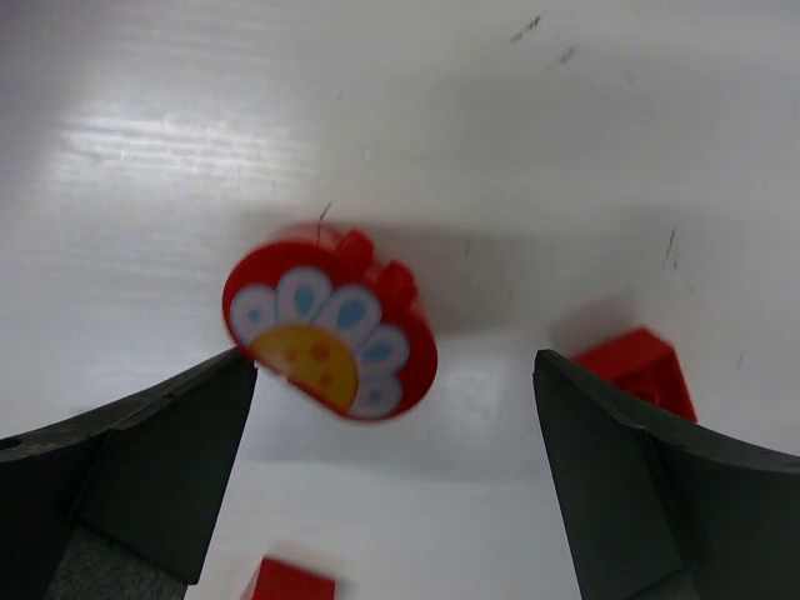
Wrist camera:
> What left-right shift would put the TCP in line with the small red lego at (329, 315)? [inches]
left 0.6
